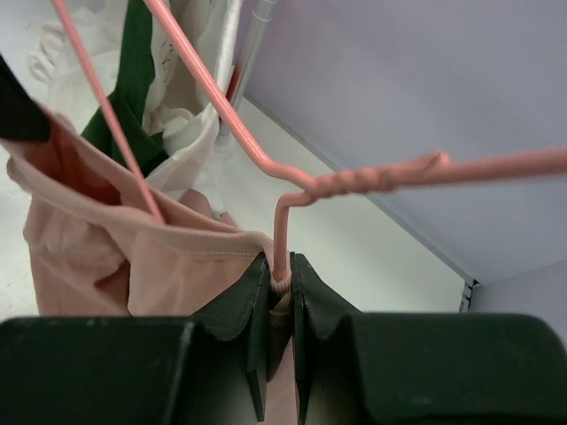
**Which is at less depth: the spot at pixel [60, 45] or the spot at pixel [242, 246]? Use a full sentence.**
Out of the spot at pixel [60, 45] and the spot at pixel [242, 246], closest to the camera is the spot at pixel [242, 246].

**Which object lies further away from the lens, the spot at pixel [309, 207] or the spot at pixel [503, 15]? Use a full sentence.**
Of the spot at pixel [309, 207] and the spot at pixel [503, 15], the camera is farther from the spot at pixel [309, 207].

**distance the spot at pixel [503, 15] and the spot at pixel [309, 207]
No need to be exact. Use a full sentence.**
From the spot at pixel [503, 15] to the spot at pixel [309, 207] it is 391 mm.

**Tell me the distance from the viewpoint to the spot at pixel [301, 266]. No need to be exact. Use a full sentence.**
The estimated depth of the spot at pixel [301, 266] from the camera is 123 mm.

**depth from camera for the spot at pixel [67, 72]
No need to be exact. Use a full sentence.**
The camera is separated from the spot at pixel [67, 72] by 484 mm.

